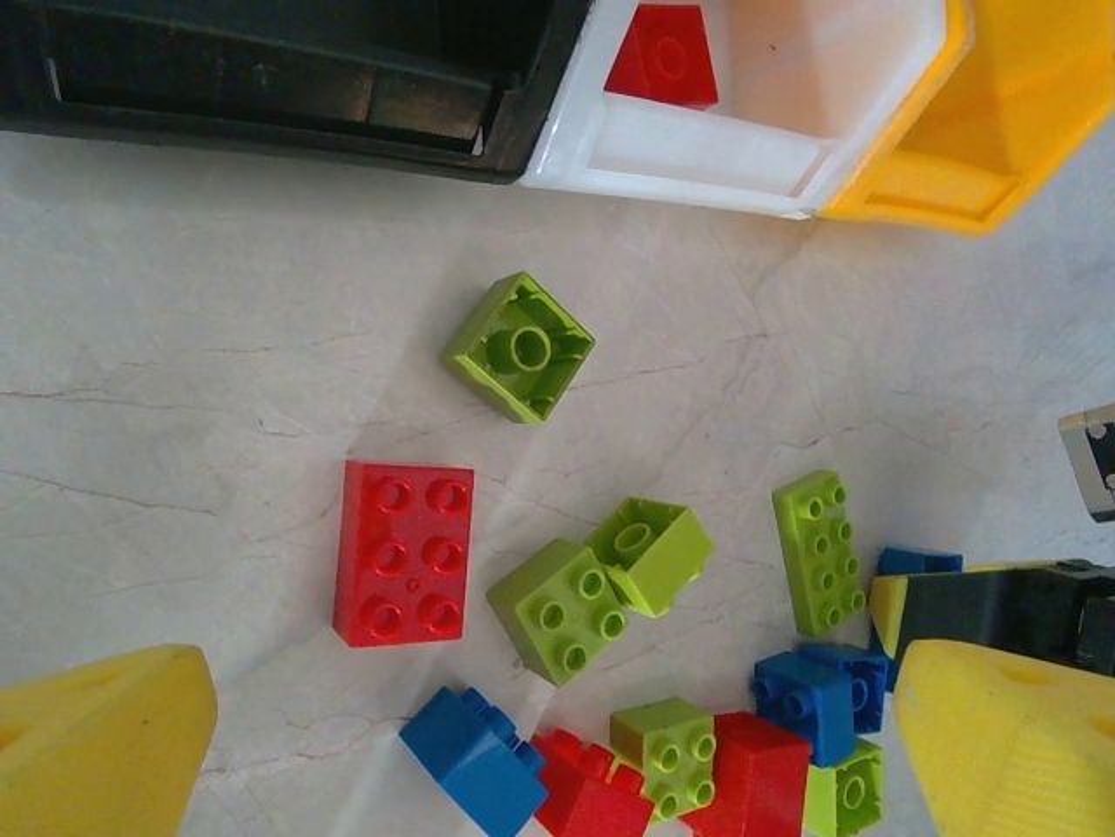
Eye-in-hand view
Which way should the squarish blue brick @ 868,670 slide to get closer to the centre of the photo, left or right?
Left.
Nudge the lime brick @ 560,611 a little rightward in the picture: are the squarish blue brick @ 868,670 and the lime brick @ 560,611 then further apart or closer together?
Closer together.
